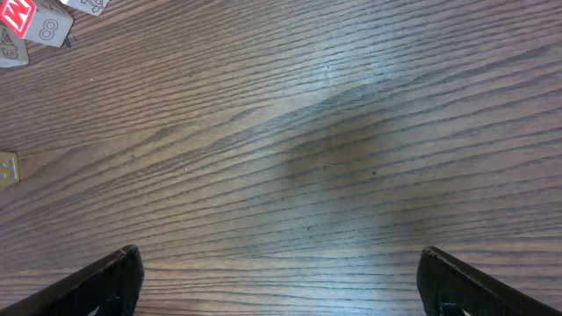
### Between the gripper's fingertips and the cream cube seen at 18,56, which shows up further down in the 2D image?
the gripper's fingertips

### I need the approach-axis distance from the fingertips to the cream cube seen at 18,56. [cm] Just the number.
20

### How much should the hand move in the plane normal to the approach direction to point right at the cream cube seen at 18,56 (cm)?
24 to the left and 5 up

